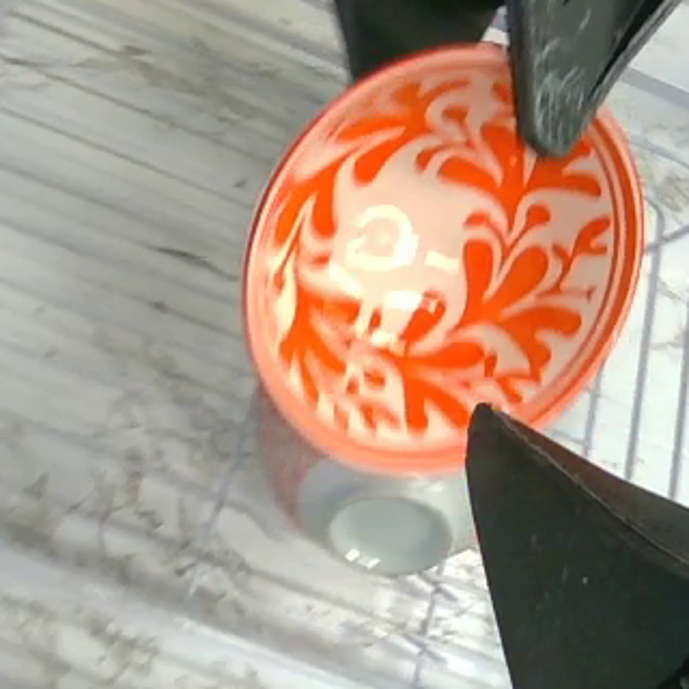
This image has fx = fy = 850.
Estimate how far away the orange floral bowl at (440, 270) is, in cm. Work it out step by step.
Real span ≈ 10.6 cm
Opposite edges: (277, 167), (598, 364)
Apparent span = √((598 − 277)² + (364 − 167)²) = 377 px
Distance from the camera = focal length × real span ÷ apparent span = 850 × 10.6 ÷ 377 = 23.9 cm
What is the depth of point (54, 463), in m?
0.391
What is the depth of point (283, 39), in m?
0.501
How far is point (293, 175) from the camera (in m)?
0.223
